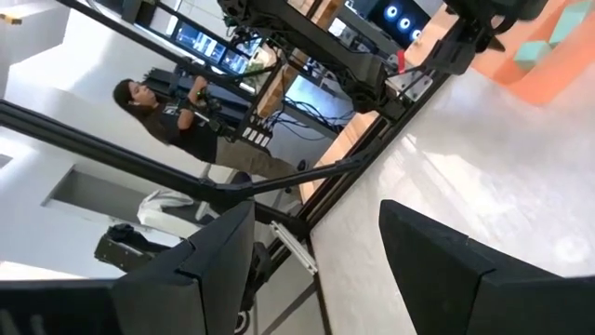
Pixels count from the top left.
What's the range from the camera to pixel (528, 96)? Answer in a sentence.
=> The distance from the camera to pixel (528, 96) is 399 millimetres.
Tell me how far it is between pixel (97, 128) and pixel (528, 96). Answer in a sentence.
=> The 3D distance between pixel (97, 128) and pixel (528, 96) comes to 4123 millimetres.
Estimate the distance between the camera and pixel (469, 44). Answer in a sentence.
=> The distance between the camera and pixel (469, 44) comes out to 367 millimetres.
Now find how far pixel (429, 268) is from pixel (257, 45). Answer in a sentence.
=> Measured point to point, pixel (257, 45) and pixel (429, 268) are 1911 millimetres apart.
